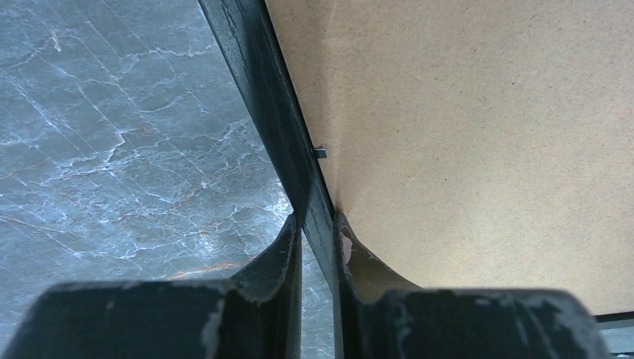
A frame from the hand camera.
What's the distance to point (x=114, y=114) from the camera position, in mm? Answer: 123 millimetres, roughly.
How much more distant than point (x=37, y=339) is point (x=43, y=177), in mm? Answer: 112 millimetres, approximately.
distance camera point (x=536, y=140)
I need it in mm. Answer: Roughly 129 millimetres from the viewpoint.
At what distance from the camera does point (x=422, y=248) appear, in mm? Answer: It's about 174 millimetres away.
